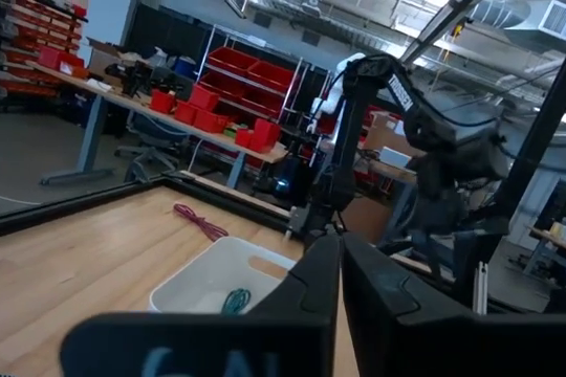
### I need to center on the tray seen at (200, 278). Shift left or right?
Left

